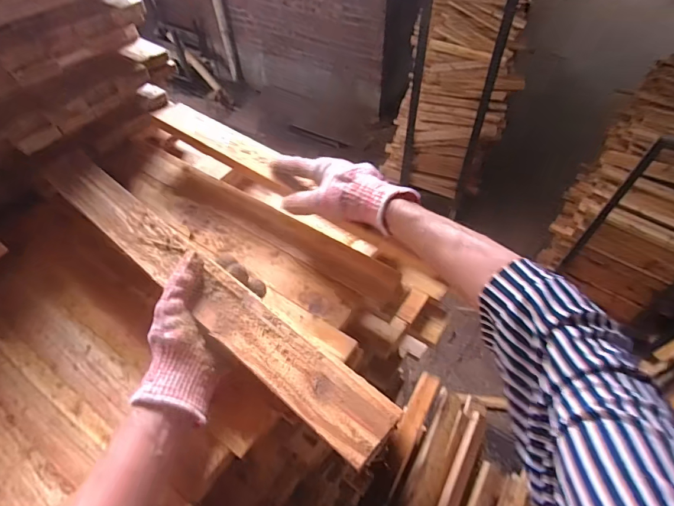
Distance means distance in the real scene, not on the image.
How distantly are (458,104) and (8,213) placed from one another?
264.4 cm

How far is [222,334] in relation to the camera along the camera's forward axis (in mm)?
376

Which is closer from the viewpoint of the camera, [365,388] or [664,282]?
[365,388]

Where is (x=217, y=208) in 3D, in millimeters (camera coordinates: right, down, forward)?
(-165, -62, 558)

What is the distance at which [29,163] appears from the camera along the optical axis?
0.601 m

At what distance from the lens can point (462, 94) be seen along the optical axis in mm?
2681

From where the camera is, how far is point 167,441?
333 millimetres

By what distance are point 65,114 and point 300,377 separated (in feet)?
1.629

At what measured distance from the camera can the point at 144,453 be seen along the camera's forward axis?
32.0 cm

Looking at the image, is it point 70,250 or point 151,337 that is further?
point 70,250

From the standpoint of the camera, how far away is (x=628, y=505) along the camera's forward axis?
0.187m

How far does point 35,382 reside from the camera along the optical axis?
0.421 meters

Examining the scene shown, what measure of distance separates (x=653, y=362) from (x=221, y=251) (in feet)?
5.456

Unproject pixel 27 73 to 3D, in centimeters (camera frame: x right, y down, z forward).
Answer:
(-38.3, -22.3, 50.2)

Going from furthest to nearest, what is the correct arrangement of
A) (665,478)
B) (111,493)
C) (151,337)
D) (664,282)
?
1. (664,282)
2. (151,337)
3. (111,493)
4. (665,478)

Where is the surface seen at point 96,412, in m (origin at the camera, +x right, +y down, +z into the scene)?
(-0.238, 0.158, 0.401)

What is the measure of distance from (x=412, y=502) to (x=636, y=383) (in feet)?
3.084

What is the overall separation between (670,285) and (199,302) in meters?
2.194

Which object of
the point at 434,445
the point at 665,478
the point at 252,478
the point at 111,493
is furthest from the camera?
the point at 434,445

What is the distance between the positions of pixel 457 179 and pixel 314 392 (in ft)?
8.095

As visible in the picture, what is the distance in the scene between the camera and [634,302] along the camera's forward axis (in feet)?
6.544

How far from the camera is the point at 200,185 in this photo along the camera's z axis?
0.589m
